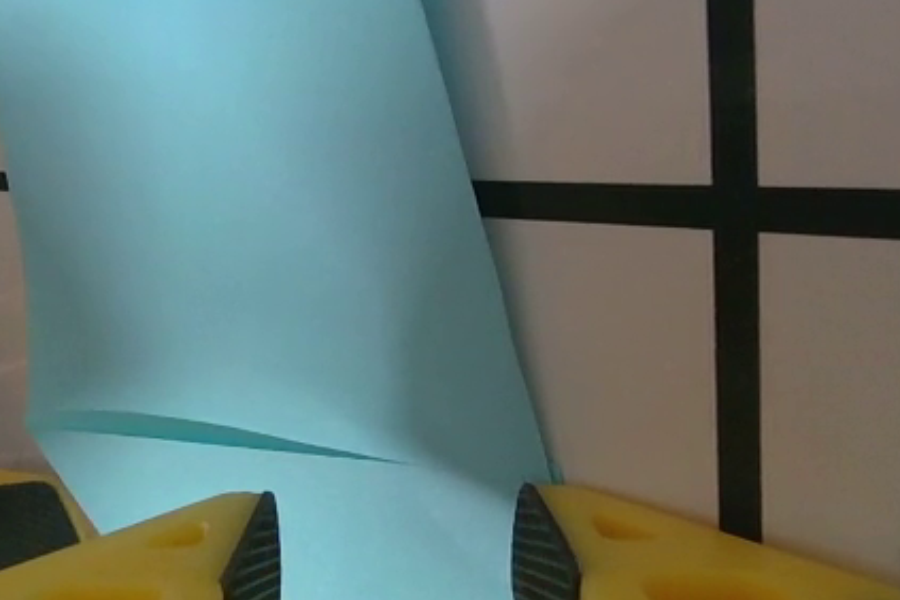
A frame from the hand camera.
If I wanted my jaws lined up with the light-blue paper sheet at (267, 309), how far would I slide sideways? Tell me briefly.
Looks like 18 millimeters left.
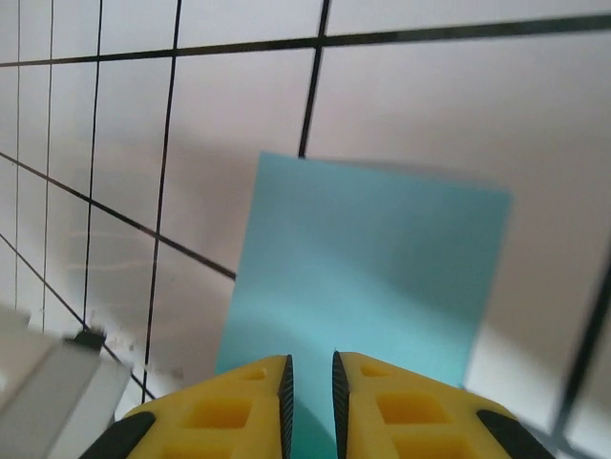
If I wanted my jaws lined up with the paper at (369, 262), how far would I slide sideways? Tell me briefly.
Looks like 20 millimeters right.
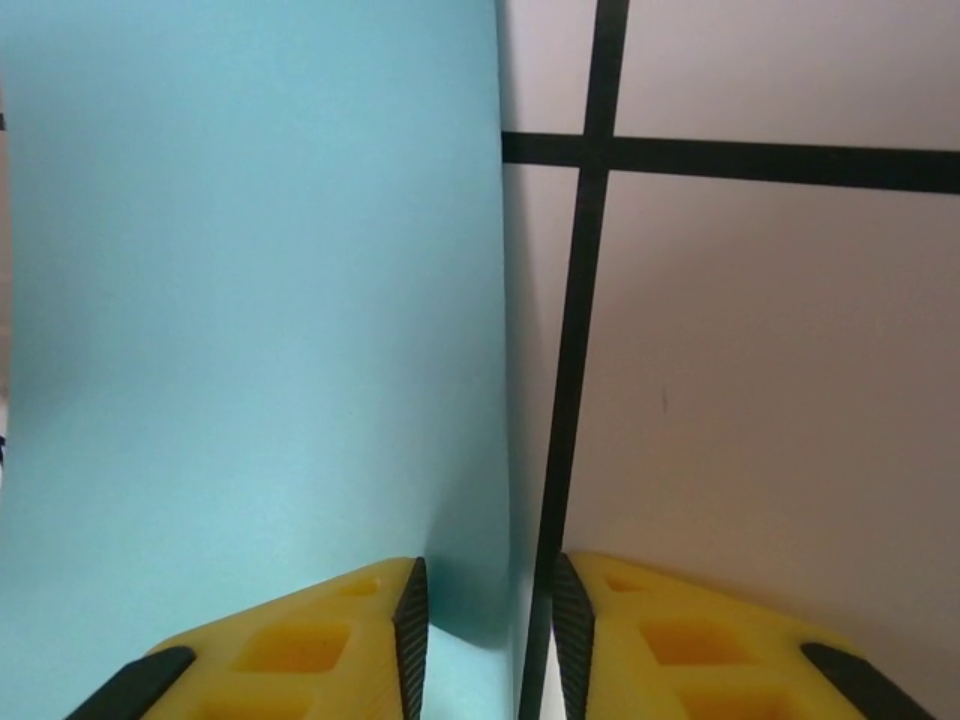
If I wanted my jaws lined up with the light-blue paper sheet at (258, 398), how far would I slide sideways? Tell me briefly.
Looks like 40 millimeters left.
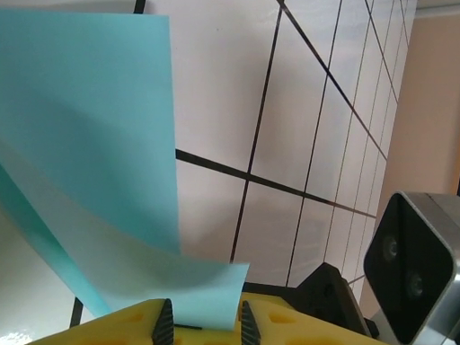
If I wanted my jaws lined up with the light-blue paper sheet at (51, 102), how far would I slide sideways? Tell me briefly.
Looks like 43 millimeters left.
